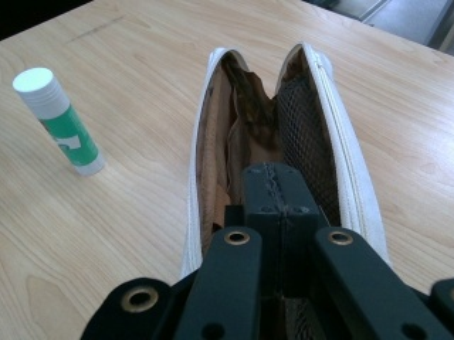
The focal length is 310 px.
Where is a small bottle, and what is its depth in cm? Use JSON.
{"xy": [36, 85], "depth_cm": 19.9}
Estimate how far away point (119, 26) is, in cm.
41.8
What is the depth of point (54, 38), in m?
0.401
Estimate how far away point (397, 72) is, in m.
0.356
